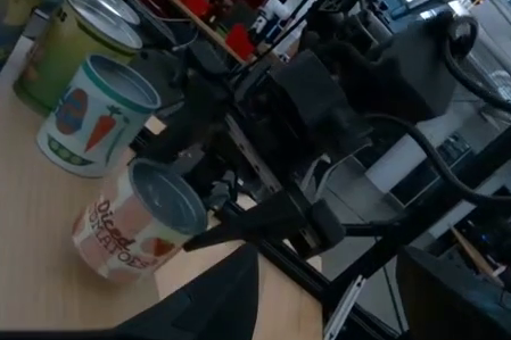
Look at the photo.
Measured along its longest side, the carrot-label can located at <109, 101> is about 0.10 metres.
